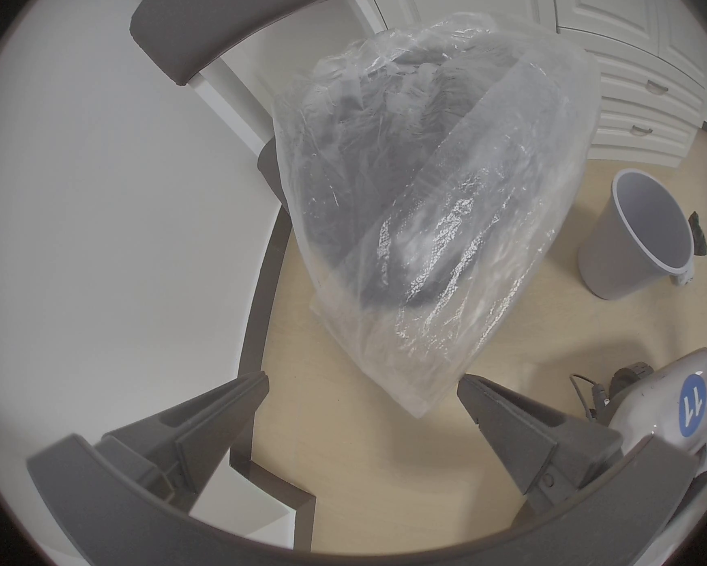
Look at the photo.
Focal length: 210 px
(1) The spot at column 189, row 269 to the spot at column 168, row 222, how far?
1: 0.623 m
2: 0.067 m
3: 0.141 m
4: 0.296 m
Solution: 3: 0.141 m
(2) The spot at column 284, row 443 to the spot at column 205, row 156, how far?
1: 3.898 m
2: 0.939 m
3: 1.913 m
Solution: 2: 0.939 m
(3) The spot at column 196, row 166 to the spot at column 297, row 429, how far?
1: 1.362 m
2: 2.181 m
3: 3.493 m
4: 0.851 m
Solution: 4: 0.851 m
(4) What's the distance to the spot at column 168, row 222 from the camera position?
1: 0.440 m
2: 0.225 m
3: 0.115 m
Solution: 1: 0.440 m
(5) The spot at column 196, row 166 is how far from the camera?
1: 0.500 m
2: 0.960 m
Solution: 1: 0.500 m
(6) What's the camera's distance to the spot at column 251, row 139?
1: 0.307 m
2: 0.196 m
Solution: 1: 0.307 m
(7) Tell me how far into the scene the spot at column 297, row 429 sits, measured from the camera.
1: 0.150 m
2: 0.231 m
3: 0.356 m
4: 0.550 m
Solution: 4: 0.550 m
